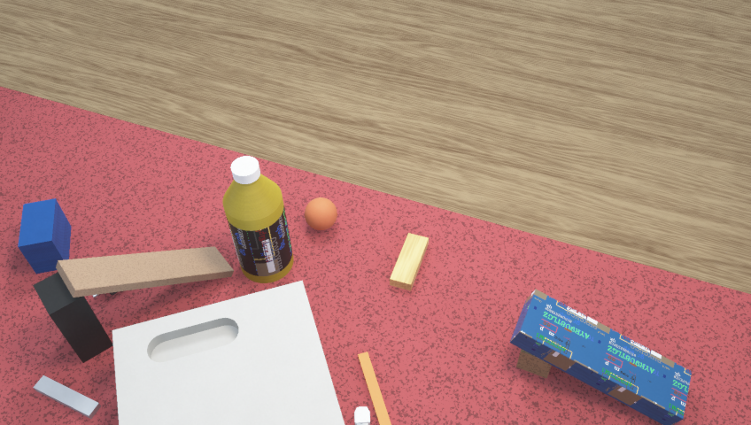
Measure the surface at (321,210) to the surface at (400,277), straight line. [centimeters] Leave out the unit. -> 14
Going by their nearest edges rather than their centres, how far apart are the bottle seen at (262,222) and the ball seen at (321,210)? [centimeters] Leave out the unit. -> 3
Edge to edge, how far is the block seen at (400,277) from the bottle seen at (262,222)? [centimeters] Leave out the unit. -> 13
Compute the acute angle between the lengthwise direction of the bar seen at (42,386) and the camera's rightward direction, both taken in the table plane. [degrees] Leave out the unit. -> 25
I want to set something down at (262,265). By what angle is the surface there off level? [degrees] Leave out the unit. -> 90
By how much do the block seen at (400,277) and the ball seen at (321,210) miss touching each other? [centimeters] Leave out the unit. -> 9
